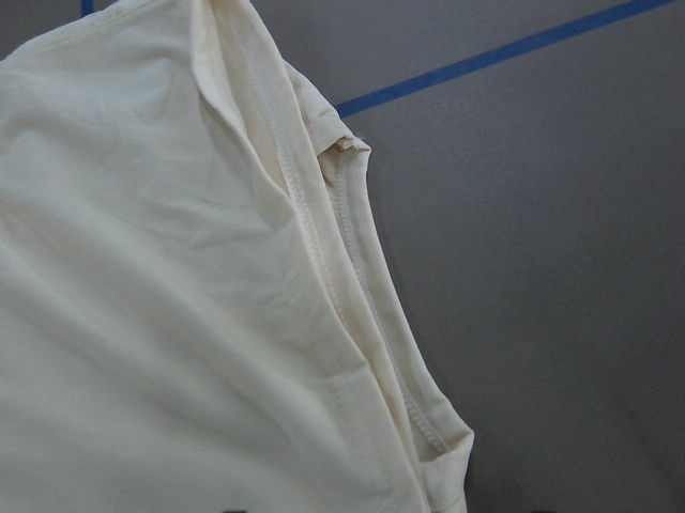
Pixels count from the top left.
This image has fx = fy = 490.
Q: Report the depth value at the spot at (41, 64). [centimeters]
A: 33.3 centimeters
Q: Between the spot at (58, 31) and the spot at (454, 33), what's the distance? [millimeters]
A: 269 millimeters
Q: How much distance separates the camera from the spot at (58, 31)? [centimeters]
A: 34.2 centimeters
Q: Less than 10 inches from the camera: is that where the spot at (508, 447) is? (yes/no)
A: yes
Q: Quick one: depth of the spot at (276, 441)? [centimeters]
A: 21.2 centimeters
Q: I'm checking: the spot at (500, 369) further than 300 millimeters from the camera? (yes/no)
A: no
